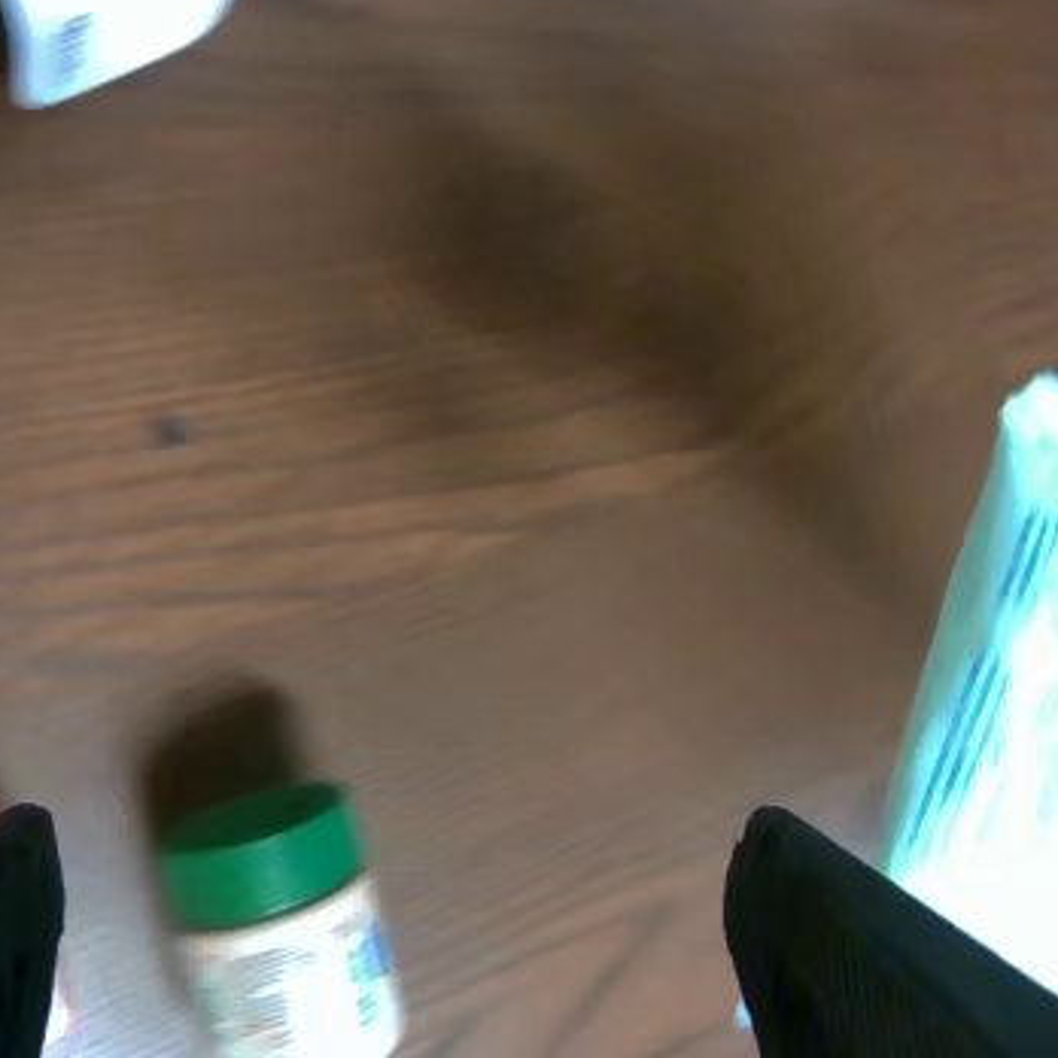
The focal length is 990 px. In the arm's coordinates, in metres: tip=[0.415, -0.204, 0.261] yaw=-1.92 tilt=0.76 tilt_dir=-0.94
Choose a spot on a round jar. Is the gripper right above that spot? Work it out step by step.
Round jar: pixel (269, 892)
Where the gripper would land: (7, 716)
Error right in the image ≈ 0.070 m
Error up in the image ≈ -0.050 m
Image right, in the arm's axes = (cos(yaw), sin(yaw)) = (cos(-1.92), sin(-1.92)) = (-0.342, -0.940)
Image up, in the arm's axes = (-sin(yaw), cos(yaw)) = (0.940, -0.342)
Move = error right × image right + error up × image up = 0.070 × (-0.342, -0.940) + (-0.050) × (0.940, -0.342) = (-0.071, -0.049) m
Goal = tip + move = (0.415, -0.204) + (-0.071, -0.049) = (0.344, -0.253) m
Length of the move = √((-0.071)² + (-0.049)²) = 0.086 m
Lined up (within 0.02 m)? 0.086 ≥ 0.02, so no
